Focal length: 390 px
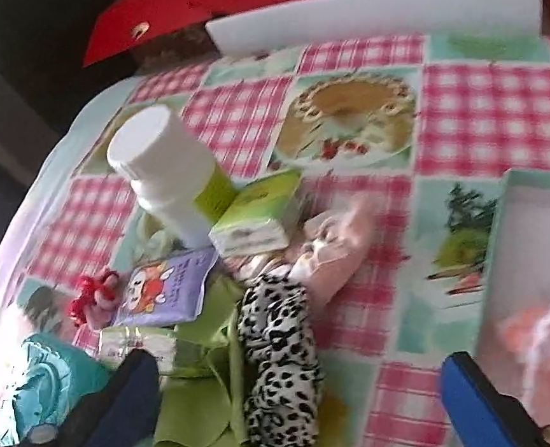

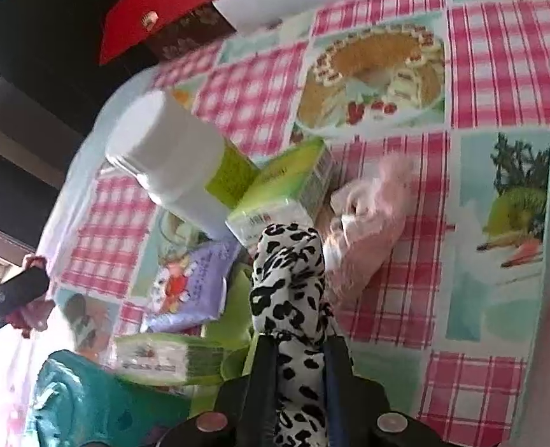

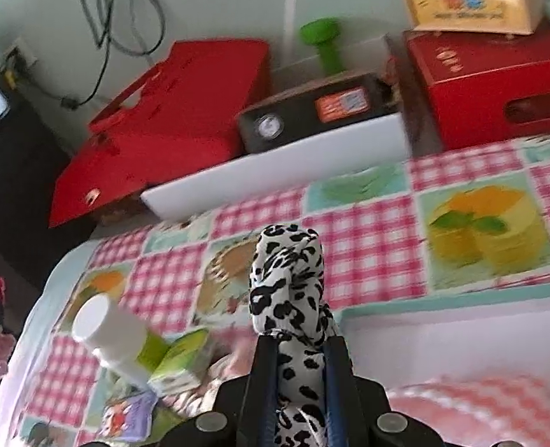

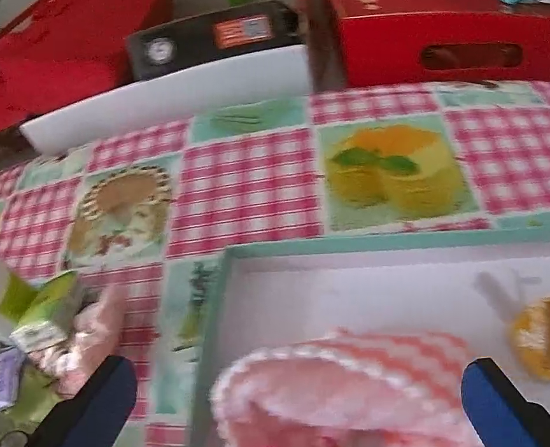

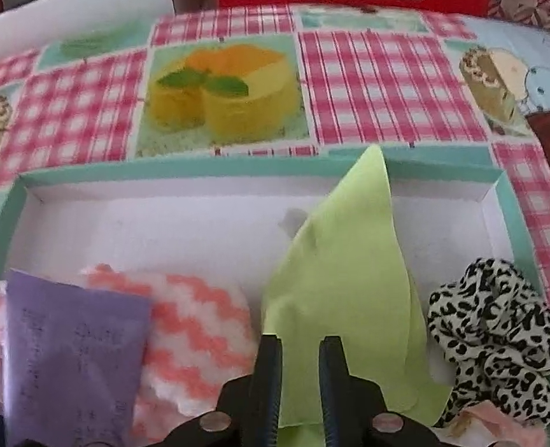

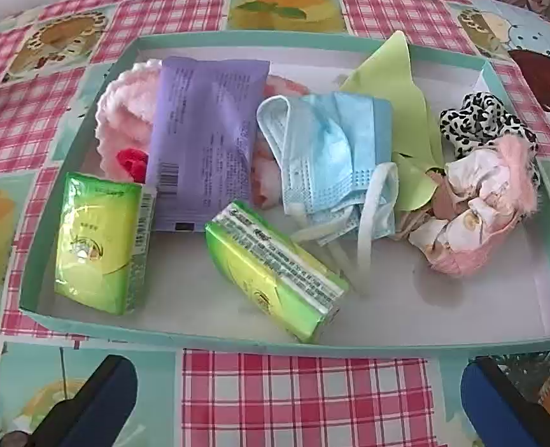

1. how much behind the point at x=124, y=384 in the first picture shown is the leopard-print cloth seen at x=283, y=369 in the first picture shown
84 mm
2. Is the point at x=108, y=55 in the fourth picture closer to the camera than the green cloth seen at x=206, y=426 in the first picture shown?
no
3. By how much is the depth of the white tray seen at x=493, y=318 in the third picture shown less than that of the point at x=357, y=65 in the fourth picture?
180 mm
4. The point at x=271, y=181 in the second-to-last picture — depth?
212 mm
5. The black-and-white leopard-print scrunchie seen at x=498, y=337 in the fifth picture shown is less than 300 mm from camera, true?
yes
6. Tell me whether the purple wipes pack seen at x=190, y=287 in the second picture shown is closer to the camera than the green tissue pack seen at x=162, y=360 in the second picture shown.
no
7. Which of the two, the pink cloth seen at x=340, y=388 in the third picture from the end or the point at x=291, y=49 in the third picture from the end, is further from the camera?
the point at x=291, y=49 in the third picture from the end
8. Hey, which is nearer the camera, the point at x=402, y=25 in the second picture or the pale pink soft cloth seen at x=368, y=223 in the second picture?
the pale pink soft cloth seen at x=368, y=223 in the second picture
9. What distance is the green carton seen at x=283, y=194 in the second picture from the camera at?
196 mm
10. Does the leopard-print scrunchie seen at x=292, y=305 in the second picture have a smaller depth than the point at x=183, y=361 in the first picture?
yes
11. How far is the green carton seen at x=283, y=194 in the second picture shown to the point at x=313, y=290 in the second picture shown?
81 mm
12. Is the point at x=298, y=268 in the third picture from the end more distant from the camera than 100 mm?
yes
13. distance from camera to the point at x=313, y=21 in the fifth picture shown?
305 mm
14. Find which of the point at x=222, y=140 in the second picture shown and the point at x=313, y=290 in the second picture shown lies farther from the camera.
the point at x=222, y=140 in the second picture shown
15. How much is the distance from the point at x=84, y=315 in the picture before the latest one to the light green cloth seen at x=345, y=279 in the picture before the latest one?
113 mm
